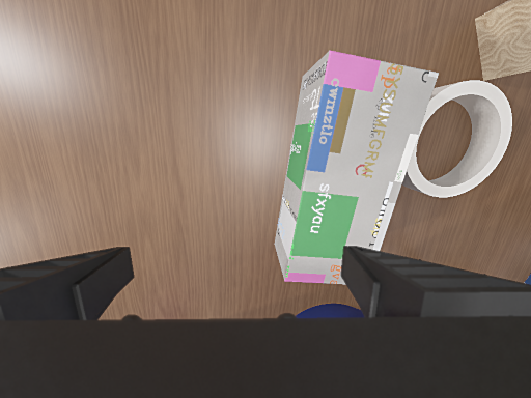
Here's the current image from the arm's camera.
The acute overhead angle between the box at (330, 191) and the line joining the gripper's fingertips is 82°.
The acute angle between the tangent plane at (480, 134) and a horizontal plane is 90°.
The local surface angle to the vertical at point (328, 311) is 32°.
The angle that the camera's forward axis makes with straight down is 18°.
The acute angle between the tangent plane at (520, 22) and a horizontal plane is 90°.
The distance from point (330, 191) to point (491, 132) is 17 centimeters.
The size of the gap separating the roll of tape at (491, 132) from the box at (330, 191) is 2 centimeters.
